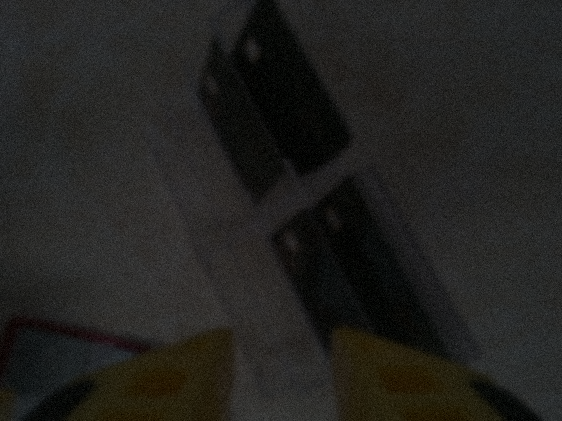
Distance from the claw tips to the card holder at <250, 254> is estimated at 6.5 inches.
